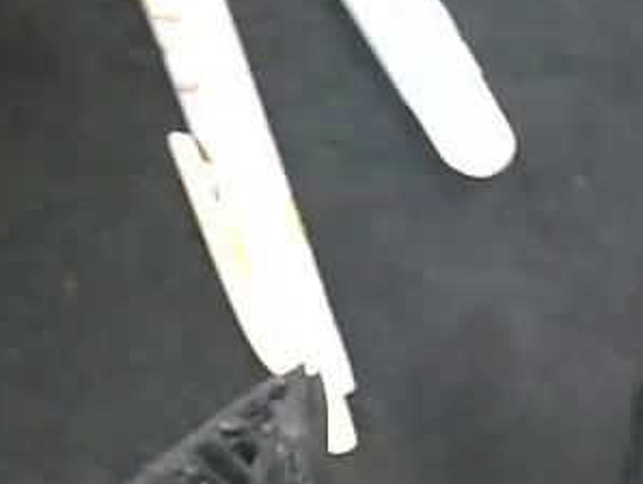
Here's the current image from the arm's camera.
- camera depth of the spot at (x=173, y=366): 17.8 centimeters
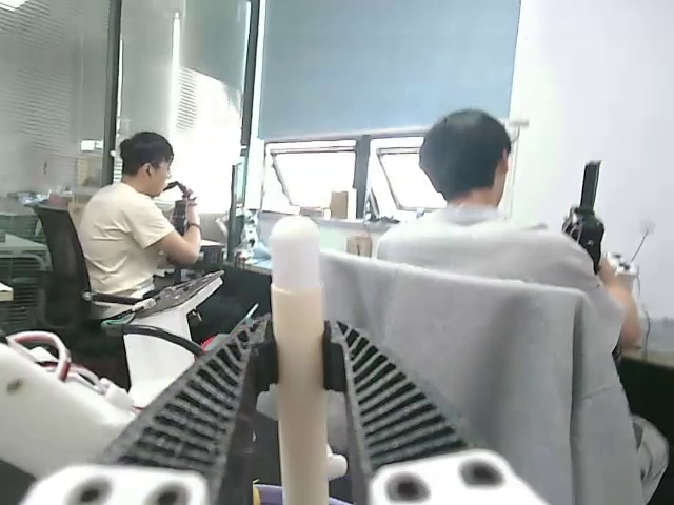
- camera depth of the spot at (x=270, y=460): 60.1 centimeters
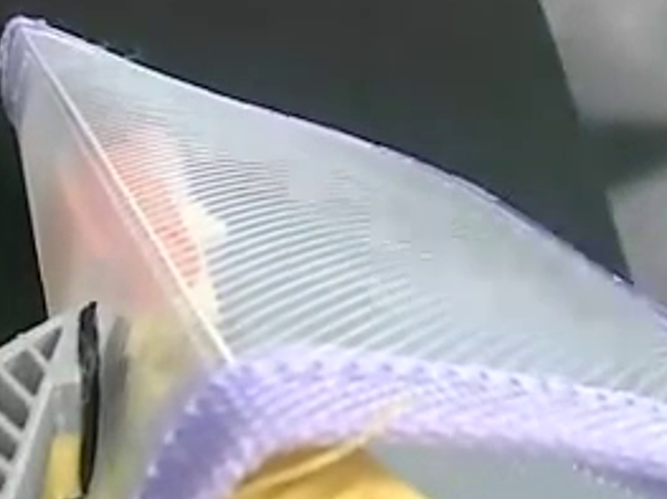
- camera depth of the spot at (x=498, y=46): 49.2 centimeters
